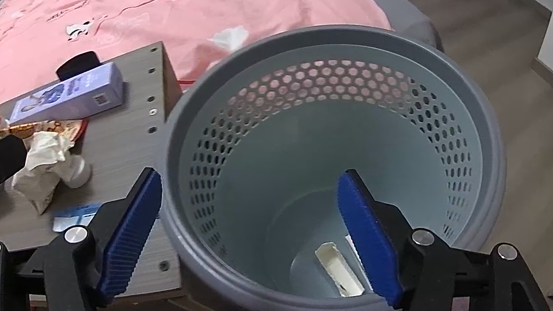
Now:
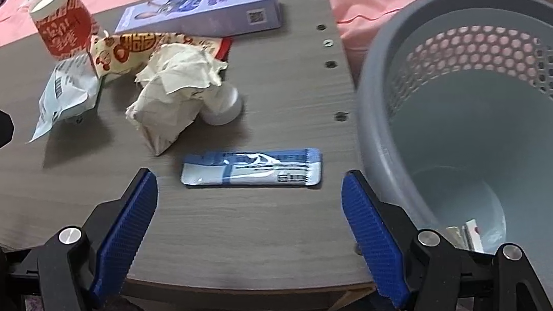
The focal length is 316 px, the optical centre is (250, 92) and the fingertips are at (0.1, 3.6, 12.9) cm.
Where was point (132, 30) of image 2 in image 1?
[18, 121]
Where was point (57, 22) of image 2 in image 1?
out of view
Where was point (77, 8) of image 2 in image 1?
out of view
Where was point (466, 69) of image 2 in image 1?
[310, 101]
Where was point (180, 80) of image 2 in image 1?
[36, 160]
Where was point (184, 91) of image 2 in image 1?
[40, 167]
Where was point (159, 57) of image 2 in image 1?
[29, 143]
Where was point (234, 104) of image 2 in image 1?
[82, 171]
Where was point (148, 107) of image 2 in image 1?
[20, 181]
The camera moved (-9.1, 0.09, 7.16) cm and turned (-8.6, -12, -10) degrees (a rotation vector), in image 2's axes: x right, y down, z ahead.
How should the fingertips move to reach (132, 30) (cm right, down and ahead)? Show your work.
Match in image 1: (18, 121)
Lens distortion: too large to triangulate
Depth by eye: about 27.0 cm
Right of the camera: about -10.8 cm
Down from the camera: about -5.7 cm
Offset = (right, down, depth) - fingertips = (-10.8, -5.7, 27.0) - (0.1, 3.6, 12.9) = (-10.9, -9.3, 14.1) cm
Between the fingers? no
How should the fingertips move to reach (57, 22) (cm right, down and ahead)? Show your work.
Match in image 1: out of view, so can't triangulate
Depth by eye: about 26.6 cm
Right of the camera: about -19.2 cm
Down from the camera: about -7.0 cm
Offset = (right, down, depth) - fingertips = (-19.2, -7.0, 26.6) - (0.1, 3.6, 12.9) = (-19.3, -10.6, 13.7) cm
Between the fingers? no
